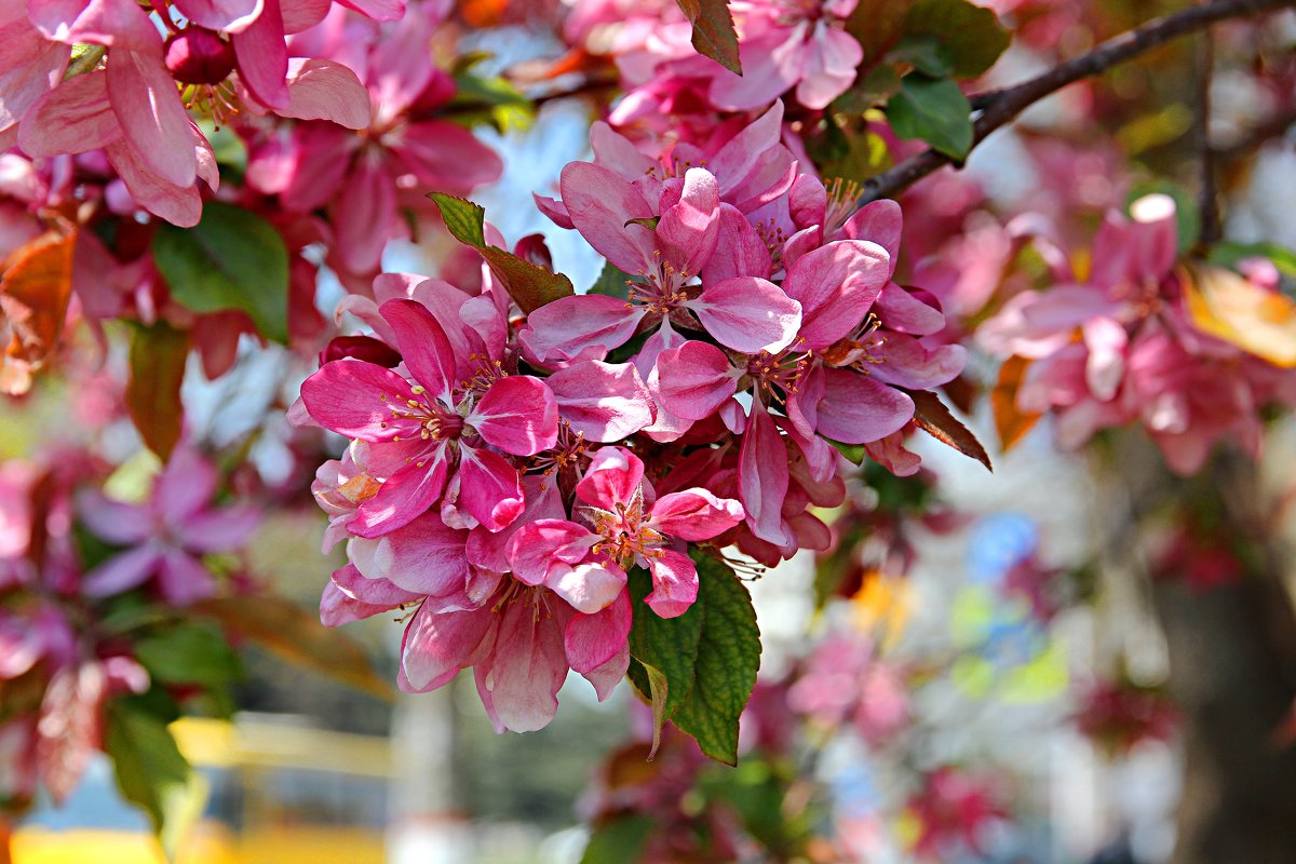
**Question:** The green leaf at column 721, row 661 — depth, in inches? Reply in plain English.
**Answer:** From the lens, the green leaf at column 721, row 661 is about 12.0 inches away.

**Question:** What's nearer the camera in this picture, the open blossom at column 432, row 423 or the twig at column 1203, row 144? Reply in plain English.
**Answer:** Of the open blossom at column 432, row 423 and the twig at column 1203, row 144, nearest the camera position is the open blossom.

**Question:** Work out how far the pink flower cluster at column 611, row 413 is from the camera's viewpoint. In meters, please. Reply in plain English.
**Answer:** The distance from the camera to the pink flower cluster at column 611, row 413 is 0.286 meters.

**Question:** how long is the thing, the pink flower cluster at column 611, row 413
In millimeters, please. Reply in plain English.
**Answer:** The physical length of the pink flower cluster at column 611, row 413 comes to roughly 118 millimeters.

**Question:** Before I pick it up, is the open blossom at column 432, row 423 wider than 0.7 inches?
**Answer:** Yes.

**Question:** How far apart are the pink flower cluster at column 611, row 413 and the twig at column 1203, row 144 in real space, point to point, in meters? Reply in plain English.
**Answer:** Taking depth into account, the pink flower cluster at column 611, row 413 and the twig at column 1203, row 144 are 0.246 meters apart.

